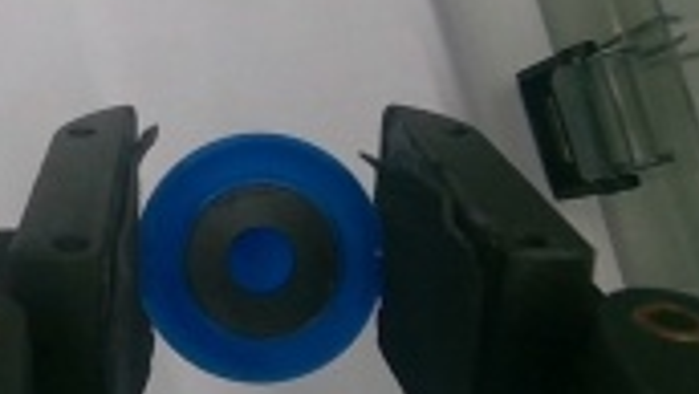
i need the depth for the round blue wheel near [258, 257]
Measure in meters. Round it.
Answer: It's about 0.09 metres away.
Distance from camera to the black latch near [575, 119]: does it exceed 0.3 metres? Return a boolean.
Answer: false
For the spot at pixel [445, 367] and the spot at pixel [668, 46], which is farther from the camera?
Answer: My answer is the spot at pixel [668, 46].
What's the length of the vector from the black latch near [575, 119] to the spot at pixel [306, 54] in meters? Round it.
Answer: It comes to 0.05 metres.
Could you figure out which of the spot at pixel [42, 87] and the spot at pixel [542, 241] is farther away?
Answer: The spot at pixel [42, 87] is the farther one.
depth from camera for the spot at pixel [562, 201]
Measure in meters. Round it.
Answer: Close to 0.18 metres.
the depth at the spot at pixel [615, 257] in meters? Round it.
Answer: I'd estimate 0.19 metres.
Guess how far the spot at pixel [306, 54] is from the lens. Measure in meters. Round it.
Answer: Somewhere near 0.18 metres.
